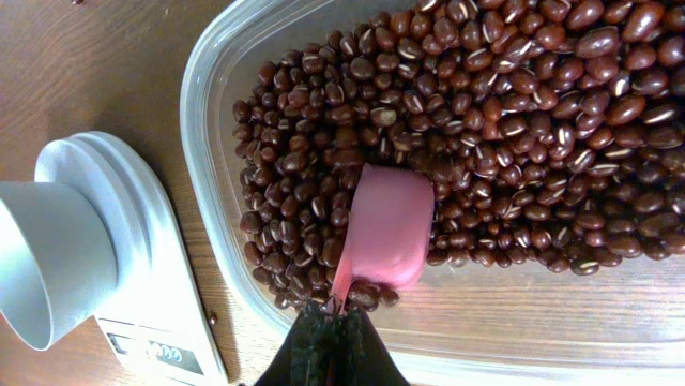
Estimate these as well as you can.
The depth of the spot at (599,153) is 0.100 metres.
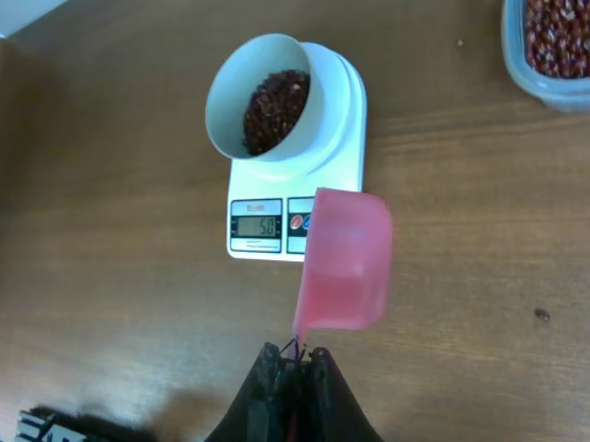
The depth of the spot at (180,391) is 0.466 metres.
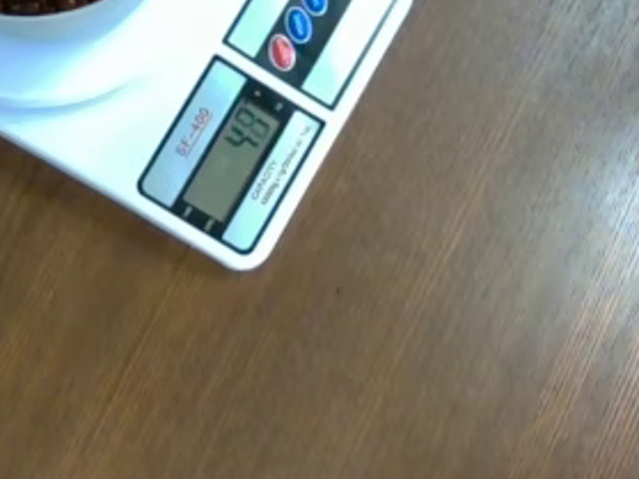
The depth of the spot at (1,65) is 0.280 metres.
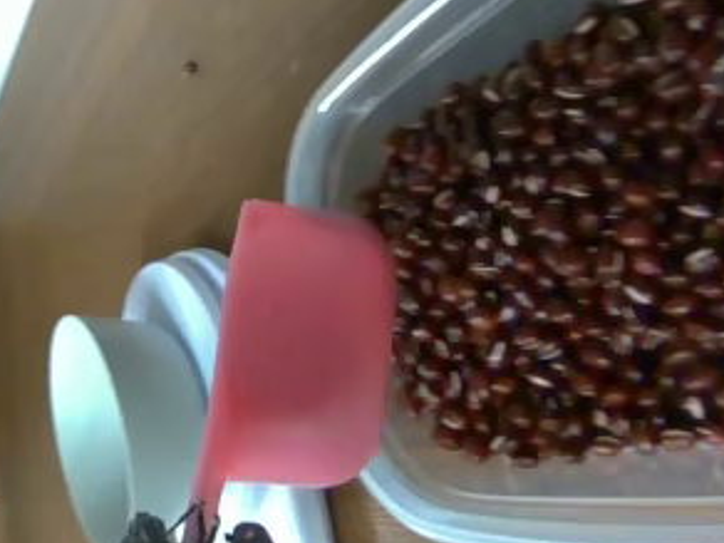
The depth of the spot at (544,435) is 0.198 metres.
